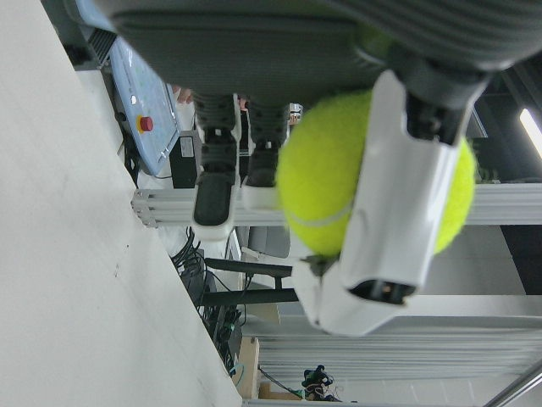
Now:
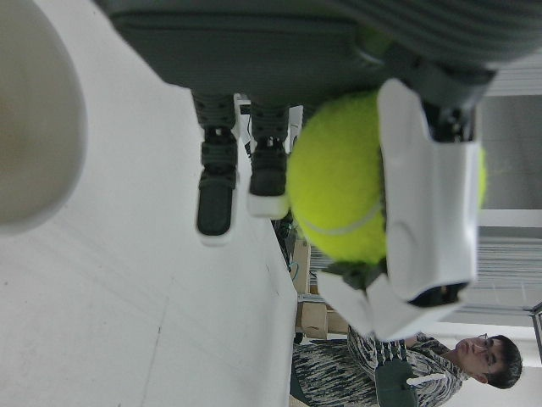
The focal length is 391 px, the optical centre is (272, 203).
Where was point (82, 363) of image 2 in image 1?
out of view
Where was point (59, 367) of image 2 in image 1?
out of view
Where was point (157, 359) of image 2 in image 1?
out of view
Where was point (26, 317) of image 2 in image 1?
out of view
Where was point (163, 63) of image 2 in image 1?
on the gripper
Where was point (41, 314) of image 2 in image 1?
out of view
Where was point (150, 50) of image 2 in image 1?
on the gripper
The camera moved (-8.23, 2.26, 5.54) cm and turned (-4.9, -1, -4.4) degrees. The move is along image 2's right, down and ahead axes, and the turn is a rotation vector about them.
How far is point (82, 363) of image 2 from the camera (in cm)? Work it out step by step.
Match in image 1: out of view, so can't triangulate
Depth by eye ≈ 32.8 cm
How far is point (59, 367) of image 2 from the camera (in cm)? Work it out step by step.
Match in image 1: out of view, so can't triangulate
Depth by eye ≈ 30.2 cm
